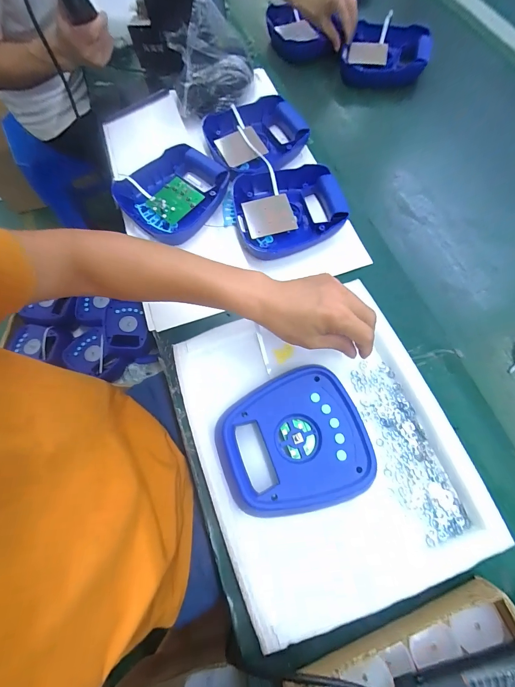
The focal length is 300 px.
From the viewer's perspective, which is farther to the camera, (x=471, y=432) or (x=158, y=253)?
(x=471, y=432)

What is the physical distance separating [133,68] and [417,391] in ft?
3.022

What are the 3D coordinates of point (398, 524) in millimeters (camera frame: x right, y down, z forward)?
(162, 209, 346)

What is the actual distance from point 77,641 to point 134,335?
2.384 ft

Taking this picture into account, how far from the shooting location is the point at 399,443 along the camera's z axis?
0.380 meters

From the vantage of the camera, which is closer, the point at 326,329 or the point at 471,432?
the point at 326,329

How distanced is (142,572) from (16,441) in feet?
0.744

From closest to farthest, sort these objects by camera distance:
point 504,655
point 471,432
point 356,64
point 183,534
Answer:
point 504,655 → point 471,432 → point 183,534 → point 356,64

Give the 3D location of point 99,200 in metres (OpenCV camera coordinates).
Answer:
(-0.584, -0.528, 1.112)

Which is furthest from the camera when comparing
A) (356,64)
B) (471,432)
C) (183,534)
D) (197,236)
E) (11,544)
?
(356,64)

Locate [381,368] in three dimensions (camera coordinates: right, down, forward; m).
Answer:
(0.170, 0.034, 0.412)

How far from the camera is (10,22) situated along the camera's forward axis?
0.598m

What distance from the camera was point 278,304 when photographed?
0.341m

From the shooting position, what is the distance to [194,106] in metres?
0.624

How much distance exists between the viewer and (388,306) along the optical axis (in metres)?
0.481

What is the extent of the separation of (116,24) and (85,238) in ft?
2.653

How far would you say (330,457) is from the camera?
34.7cm

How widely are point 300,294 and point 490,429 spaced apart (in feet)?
1.051

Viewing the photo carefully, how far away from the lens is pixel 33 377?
34.6 cm

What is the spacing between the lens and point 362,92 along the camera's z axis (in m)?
0.698

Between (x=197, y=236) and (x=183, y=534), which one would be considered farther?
(x=197, y=236)

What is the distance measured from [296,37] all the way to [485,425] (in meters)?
0.910

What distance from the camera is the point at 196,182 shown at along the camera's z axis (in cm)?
54.1
